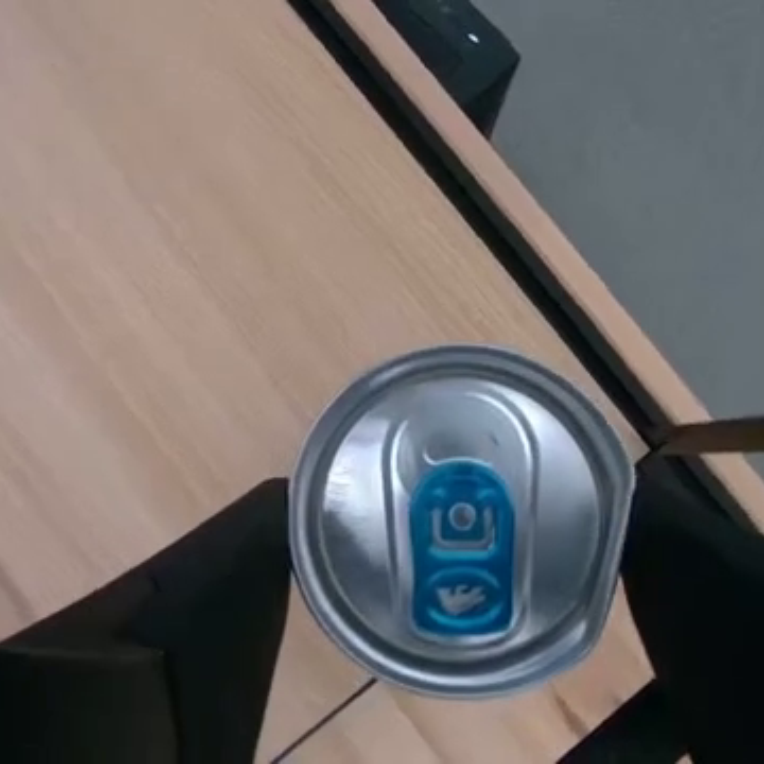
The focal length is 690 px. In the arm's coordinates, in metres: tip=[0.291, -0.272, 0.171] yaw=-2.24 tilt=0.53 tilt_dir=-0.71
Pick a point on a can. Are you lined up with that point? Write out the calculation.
Can: at (461, 480)
Spot straight below the gripper: (463, 501)
Error right in the image ≈ -0.001 m
Error up in the image ≈ 0.003 m
Image right, in the arm's axes = (cos(yaw), sin(yaw)) = (cos(-2.24), sin(-2.24)) = (-0.620, -0.784)
Image up, in the arm's axes = (-sin(yaw), cos(yaw)) = (0.784, -0.620)
Move = error right × image right + error up × image up = -0.001 × (-0.620, -0.784) + 0.003 × (0.784, -0.620) = (0.003, -0.001) m
Goal = tip + move = (0.291, -0.272) + (0.003, -0.001) = (0.294, -0.273) m
Length of the move = √(0.003² + (-0.001)²) = 0.003 m
Lined up (within 0.02 m)? 0.003 < 0.02, so yes
